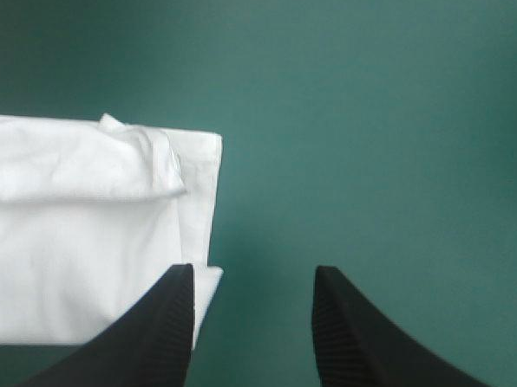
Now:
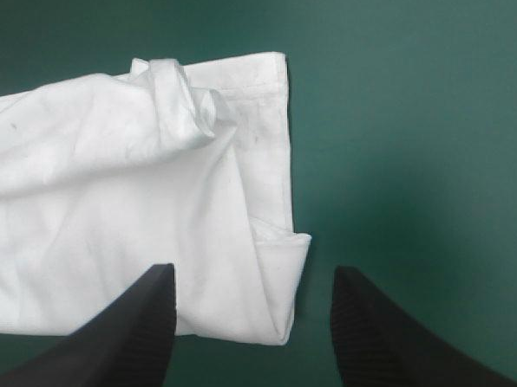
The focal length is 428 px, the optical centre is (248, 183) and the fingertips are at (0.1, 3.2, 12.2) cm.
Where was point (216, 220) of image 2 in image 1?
[154, 250]
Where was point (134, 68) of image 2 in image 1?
[107, 123]
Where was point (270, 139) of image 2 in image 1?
[200, 195]
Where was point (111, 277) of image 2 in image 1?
[50, 289]
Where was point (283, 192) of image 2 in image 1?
[204, 236]
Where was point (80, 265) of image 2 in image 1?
[17, 276]
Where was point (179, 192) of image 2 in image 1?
[130, 225]
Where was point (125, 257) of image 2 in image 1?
[70, 273]
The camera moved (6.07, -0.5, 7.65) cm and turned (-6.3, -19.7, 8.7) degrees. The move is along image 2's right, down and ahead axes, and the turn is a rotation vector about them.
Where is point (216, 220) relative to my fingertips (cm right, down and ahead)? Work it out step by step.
In image 1: (154, 250)
Lens distortion: small
Without the rotation = (154, 250) rotated by (6.3, 19.7, -8.7) degrees = (310, 204)
Disparity in x = 310 − 216 = 94 px
Pixels from centre = 310 − 248 = 62 px
Depth = (focal length × move right − pixels from centre × move ahead) ÷ disparity = (428 × 6.07 − 62 × 7.65) ÷ 94 = (2597.96 − 474.3) ÷ 94 = 2123.66 ÷ 94 = 22.6 cm
Right of the camera = (x − centre x) × depth ÷ focal length = (216 − 248) × 22.6 ÷ 428 = -1.7 cm
Down from the camera = (y − centre y) × depth ÷ focal length = (220 − 183) × 22.6 ÷ 428 = 2.0 cm
Offset = (right, down, depth) − fingertips = (-1.7, 2.0, 22.6) − (0.1, 3.2, 12.2) = (-1.8, -1.2, 10.4) cm
Between the fingers? no
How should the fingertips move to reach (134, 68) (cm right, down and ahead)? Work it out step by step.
In image 1: (107, 123)
Lens distortion: small
Without the rotation = (107, 123) rotated by (6.3, 19.7, -8.7) degrees = (247, 89)
Disparity in x = 247 − 134 = 113 px
Pixels from centre = 247 − 248 = -1 px
Depth = (focal length × move right − pixels from centre × move ahead) ÷ disparity = (428 × 6.07 − (-1) × 7.65) ÷ 113 = (2597.96 − (-7.65)) ÷ 113 = 2605.61 ÷ 113 = 23.1 cm
Right of the camera = (x − centre x) × depth ÷ focal length = (134 − 248) × 23.1 ÷ 428 = -6.2 cm
Down from the camera = (y − centre y) × depth ÷ focal length = (68 − 183) × 23.1 ÷ 428 = -6.2 cm
Offset = (right, down, depth) − fingertips = (-6.2, -6.2, 23.1) − (0.1, 3.2, 12.2) = (-6.3, -9.4, 10.9) cm
Between the fingers? no
